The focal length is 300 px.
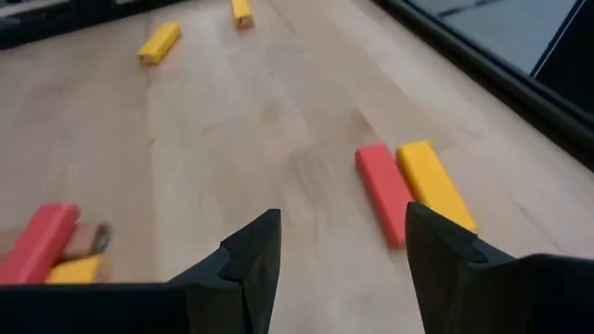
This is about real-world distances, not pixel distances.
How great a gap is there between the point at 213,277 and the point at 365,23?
37.2cm

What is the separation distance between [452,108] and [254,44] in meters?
0.23

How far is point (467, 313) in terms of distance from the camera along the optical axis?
6.2 cm

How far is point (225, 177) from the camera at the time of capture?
0.782 feet

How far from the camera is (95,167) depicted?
10.34 inches

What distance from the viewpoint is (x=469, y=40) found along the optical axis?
28.5cm

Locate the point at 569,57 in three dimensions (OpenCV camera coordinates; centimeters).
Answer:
(105.0, -43.0, 115.3)

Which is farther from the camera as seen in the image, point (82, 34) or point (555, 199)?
point (82, 34)

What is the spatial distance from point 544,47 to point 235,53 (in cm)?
191.9

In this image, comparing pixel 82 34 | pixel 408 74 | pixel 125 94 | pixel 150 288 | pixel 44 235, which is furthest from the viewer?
pixel 82 34

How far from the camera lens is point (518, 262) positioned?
0.05 m

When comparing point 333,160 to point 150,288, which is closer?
point 150,288

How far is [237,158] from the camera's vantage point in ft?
0.82

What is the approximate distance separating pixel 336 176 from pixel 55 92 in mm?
347

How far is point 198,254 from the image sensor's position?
7.88 inches

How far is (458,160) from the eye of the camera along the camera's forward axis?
0.22 metres

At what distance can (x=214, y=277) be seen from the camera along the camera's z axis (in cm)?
6.2

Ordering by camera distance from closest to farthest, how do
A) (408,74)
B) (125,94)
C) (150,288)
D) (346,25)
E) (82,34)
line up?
(150,288) → (408,74) → (125,94) → (346,25) → (82,34)

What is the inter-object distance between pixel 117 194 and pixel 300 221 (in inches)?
5.98

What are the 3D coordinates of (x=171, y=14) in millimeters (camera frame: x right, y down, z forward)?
(-188, -229, 441)

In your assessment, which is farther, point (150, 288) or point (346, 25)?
point (346, 25)

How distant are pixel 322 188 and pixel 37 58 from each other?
1.448 ft

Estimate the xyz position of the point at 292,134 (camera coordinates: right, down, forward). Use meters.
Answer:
(-0.005, -0.029, 0.259)
